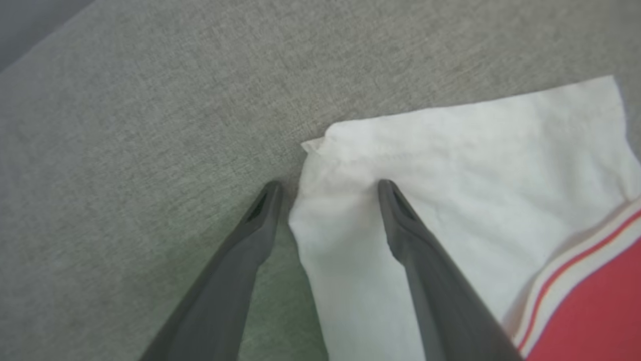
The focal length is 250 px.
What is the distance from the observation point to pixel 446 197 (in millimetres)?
95

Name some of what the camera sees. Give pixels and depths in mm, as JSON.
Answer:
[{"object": "cushion", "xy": [150, 124], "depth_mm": 86}]

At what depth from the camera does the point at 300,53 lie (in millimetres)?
87

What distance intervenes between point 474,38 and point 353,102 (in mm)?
53

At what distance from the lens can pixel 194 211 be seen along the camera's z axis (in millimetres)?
88

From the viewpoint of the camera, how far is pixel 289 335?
9.4 centimetres

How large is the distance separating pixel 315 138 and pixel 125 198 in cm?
7.3

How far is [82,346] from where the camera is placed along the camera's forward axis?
0.09 meters

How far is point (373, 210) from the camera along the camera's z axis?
0.322ft

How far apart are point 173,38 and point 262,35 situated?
1.30 inches

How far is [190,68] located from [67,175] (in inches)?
2.39

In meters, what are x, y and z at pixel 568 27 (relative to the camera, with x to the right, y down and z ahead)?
(0.101, -0.062, 0.090)

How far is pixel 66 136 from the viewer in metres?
0.09

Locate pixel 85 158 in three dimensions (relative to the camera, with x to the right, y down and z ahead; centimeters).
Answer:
(-8.7, -0.8, 8.6)

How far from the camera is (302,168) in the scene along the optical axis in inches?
3.49
